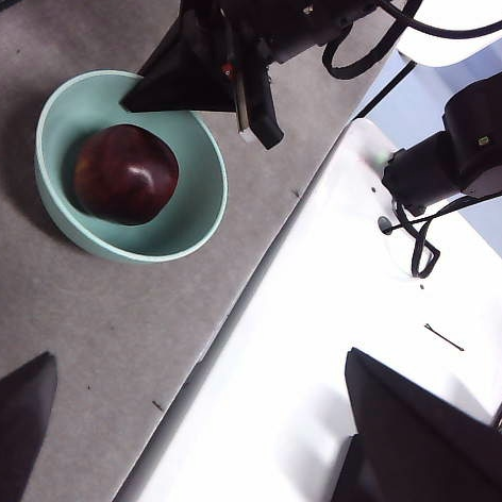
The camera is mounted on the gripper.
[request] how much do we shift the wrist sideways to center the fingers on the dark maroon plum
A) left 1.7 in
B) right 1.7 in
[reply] A
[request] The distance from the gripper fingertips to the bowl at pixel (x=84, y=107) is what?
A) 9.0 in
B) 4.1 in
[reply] A
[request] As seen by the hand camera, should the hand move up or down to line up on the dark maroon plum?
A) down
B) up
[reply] B
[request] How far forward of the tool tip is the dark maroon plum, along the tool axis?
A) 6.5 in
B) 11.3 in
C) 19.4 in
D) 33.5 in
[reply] A
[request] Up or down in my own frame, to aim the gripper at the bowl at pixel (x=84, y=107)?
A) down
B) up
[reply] B
